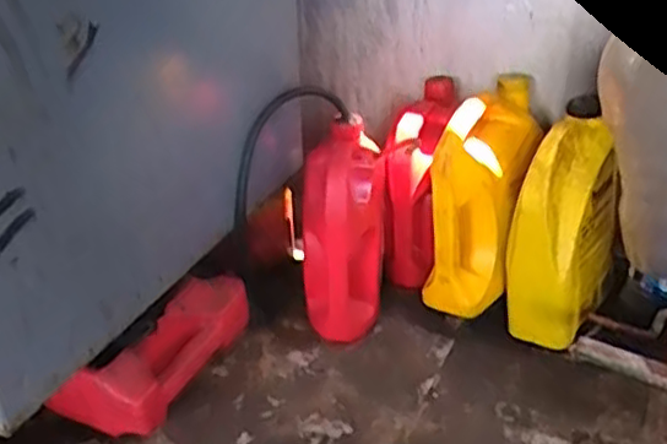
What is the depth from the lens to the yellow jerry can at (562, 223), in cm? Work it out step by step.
Opposite edges: (592, 95), (541, 347)
Actual size parallel to the image plane ≈ 35.9 cm
Size in pixels = sqrt((592 - 541)^2 + (347 - 95)^2) = 257 px
Focal length ≈ 770 px
Depth = focal length * actual size / size in pixels = 770 * 35.9 / 257 = 107.6 cm
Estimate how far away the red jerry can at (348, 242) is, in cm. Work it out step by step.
Opposite edges: (343, 121), (343, 343)
Actual size parallel to the image plane ≈ 32.7 cm
Size in pixels = 343 - 121 = 222 px
Depth = focal length * actual size / size in pixels = 770 * 32.7 / 222 = 113.4 cm
